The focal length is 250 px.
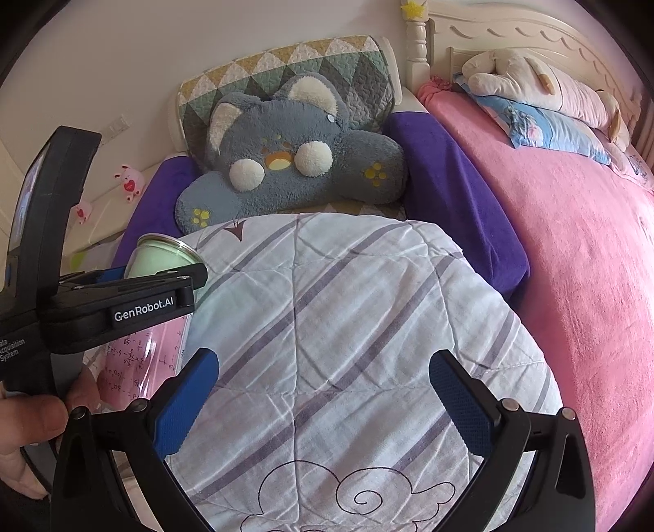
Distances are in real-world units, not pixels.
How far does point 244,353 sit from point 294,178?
537 millimetres

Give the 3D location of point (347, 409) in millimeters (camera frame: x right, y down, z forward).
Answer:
(16, 80, 143)

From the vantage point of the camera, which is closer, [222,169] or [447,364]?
[447,364]

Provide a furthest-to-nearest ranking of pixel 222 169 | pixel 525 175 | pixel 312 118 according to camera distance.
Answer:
pixel 222 169 → pixel 312 118 → pixel 525 175

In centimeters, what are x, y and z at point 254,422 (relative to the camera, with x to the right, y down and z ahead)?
(-4.6, 9.5, 14.7)

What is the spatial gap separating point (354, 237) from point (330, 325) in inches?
3.01

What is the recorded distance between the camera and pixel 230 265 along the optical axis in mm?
213

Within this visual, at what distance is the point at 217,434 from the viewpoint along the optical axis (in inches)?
5.71

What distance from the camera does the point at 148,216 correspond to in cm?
54.4

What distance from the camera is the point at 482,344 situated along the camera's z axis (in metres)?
0.144

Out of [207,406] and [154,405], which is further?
[207,406]

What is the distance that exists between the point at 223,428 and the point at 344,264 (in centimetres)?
15.2

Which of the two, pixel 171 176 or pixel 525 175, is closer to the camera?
pixel 525 175

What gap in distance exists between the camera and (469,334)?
0.149m

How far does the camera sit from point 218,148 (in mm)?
595

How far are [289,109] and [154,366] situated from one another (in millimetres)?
628

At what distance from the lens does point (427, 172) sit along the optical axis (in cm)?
44.4

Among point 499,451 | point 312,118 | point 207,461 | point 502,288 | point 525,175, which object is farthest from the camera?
point 312,118

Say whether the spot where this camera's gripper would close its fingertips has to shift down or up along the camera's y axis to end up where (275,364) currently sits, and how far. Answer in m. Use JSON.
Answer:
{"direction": "down", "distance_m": 0.021}

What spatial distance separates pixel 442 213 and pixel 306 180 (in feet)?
1.173

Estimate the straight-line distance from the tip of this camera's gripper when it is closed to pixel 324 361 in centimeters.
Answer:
3.5

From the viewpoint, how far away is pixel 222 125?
1.847 feet

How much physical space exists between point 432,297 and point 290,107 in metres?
0.598

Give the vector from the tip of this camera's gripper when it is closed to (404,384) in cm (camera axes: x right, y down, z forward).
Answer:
(5.0, 2.8, 1.4)

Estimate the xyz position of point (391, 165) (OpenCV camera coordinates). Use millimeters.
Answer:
(160, -264, 524)

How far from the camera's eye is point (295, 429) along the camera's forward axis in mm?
141

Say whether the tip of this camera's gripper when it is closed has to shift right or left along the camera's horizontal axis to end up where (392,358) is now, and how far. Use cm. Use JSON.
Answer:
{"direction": "right", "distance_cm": 4.4}
